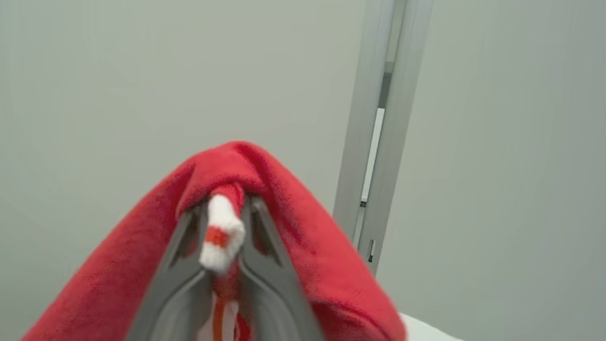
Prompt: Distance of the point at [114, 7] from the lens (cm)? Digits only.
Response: 64.9

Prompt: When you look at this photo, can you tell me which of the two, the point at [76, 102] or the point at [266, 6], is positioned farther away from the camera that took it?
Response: point at [76, 102]

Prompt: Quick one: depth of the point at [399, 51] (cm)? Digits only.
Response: 57.8

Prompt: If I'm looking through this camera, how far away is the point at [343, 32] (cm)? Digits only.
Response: 58.0

